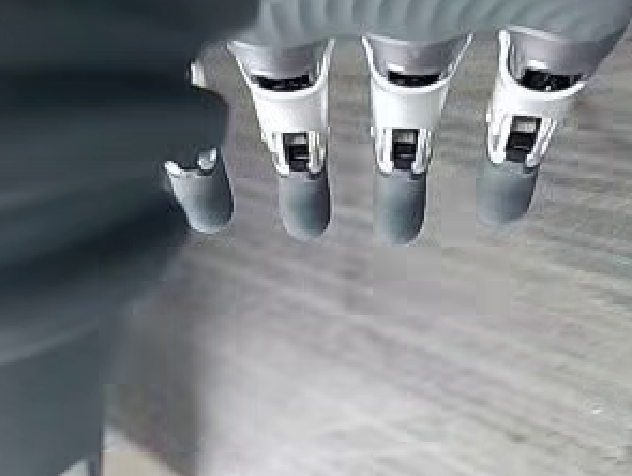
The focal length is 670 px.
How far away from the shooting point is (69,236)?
6.0cm

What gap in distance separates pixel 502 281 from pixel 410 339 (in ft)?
0.551

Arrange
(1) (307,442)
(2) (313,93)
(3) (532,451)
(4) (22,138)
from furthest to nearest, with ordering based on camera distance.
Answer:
(1) (307,442) → (3) (532,451) → (2) (313,93) → (4) (22,138)

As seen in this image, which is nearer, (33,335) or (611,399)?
(33,335)

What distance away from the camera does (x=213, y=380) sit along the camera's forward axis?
1.229m

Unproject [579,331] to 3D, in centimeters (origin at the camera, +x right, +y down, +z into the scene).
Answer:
(28.8, 10.3, 72.5)

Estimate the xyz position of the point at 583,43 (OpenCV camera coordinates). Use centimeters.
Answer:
(4.9, -3.5, 12.6)

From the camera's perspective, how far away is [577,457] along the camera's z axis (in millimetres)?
764

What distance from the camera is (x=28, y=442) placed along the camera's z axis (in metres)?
0.063

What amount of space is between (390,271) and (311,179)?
2.307ft

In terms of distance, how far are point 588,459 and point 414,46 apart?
0.745 metres

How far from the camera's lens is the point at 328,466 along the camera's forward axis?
3.519ft

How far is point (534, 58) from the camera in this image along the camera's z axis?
13.9 cm

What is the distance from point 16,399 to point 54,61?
0.029 metres

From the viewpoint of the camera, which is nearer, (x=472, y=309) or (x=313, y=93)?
(x=313, y=93)

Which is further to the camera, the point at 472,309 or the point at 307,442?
the point at 307,442

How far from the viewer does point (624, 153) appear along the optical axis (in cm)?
65.3

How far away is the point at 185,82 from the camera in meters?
0.071

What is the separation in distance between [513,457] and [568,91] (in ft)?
2.508

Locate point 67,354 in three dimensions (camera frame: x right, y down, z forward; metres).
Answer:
(-0.023, 0.011, 0.063)

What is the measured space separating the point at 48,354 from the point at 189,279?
1145mm

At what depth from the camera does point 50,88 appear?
0.182 ft

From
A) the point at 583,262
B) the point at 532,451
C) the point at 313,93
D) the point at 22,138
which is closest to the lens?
the point at 22,138
